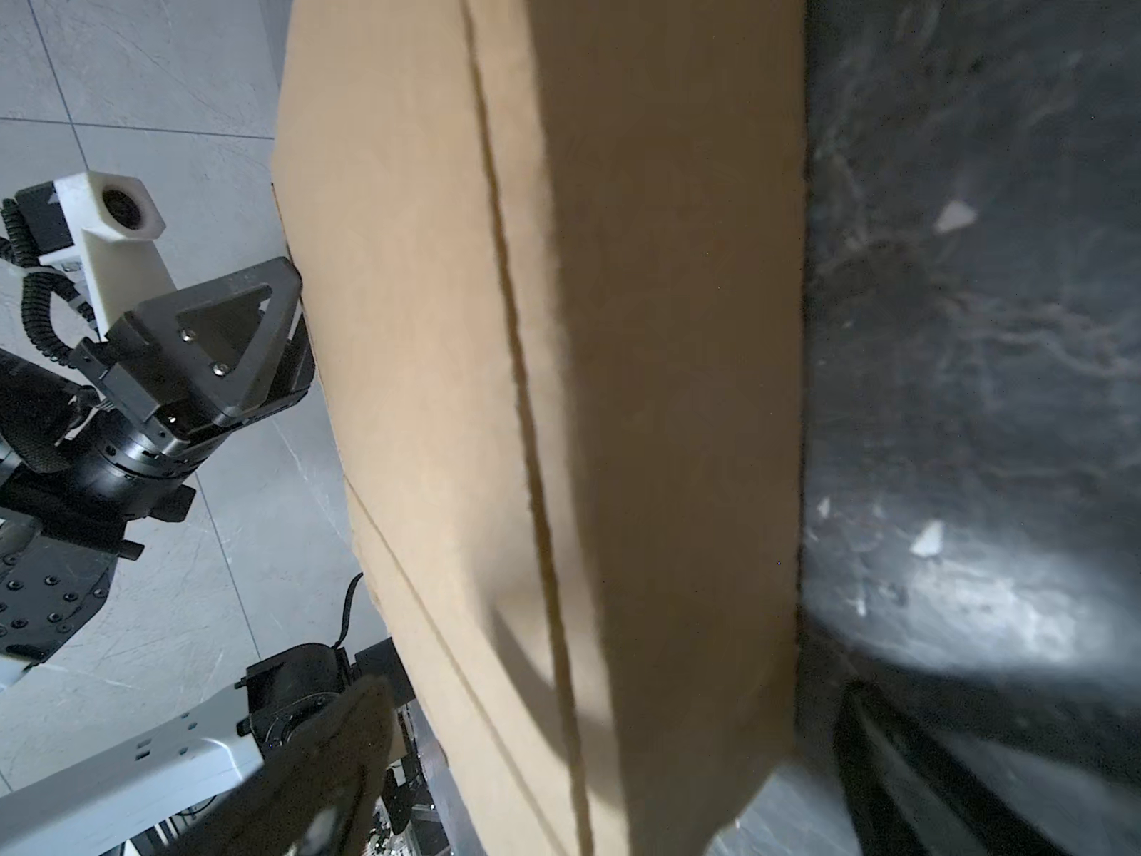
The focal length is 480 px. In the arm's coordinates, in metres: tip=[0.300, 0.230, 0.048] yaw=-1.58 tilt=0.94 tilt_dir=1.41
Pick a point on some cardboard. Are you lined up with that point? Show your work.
Cardboard: at (538, 167)
Spot straight below the gripper: (736, 618)
Gap right in the picture: about 0.006 m, ignoring height (the point only appears left of the landing spot because of the viewpoint)
Gap up in the picture: about 0.087 m
Picture right, in the arm's axes = (cos(yaw), sin(yaw)) = (cos(-1.58), sin(-1.58)) = (-0.009, -1.000)
Picture up, in the arm's axes = (-sin(yaw), cos(yaw)) = (1.000, -0.009)
Move = gap right * picture right + gap up * picture up = 0.006 * (-0.009, -1.000) + 0.087 * (1.000, -0.009) = (0.087, -0.007) m
Goal = tip + move = (0.300, 0.230) + (0.087, -0.007) = (0.387, 0.223) m
Length of the move = sqrt(0.087^2 + (-0.007)^2) = 0.087 m
Lined up (within 0.02 m)? 0.087 >= 0.02, so no
